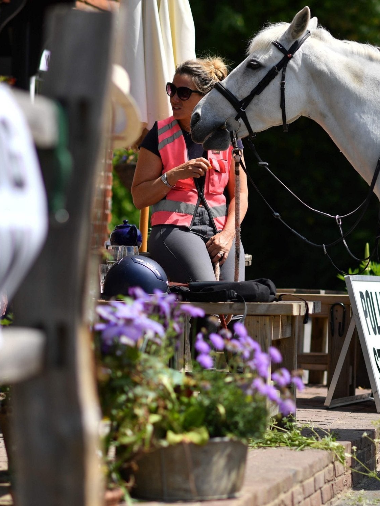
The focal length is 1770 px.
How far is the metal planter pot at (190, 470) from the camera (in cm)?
581.6
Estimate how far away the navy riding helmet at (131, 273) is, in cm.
878.9
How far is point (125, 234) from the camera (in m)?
10.969
